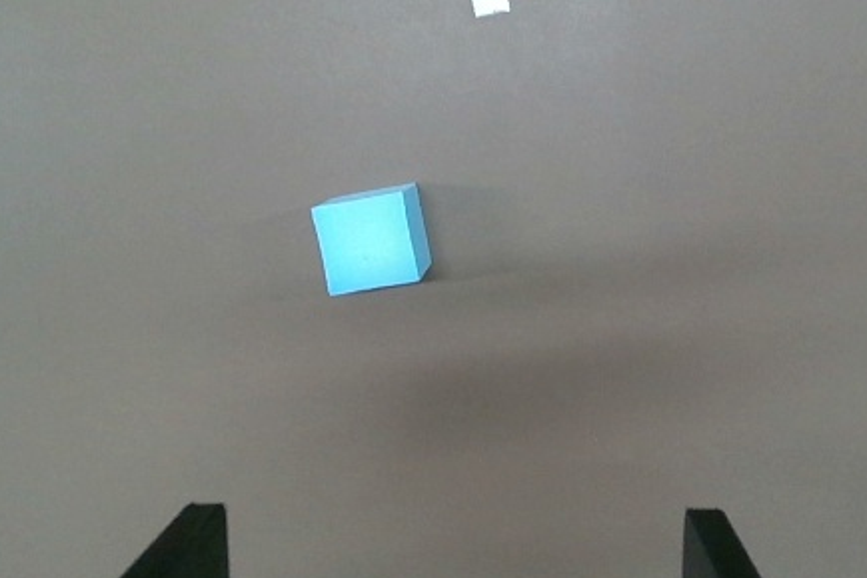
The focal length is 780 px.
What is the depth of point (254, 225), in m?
0.56
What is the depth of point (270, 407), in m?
0.58
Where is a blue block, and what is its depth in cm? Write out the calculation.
Position in the image: (374, 247)
Edges: (363, 192), (381, 286)
Size in the image = sqrt((381 - 363)**2 + (286 - 192)**2) = 96 px
True size ~ 6.1 cm
Distance from the camera = focal length * true size / size in the image = 780 * 6.1 / 96 = 49.6 cm
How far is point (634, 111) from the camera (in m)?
0.54
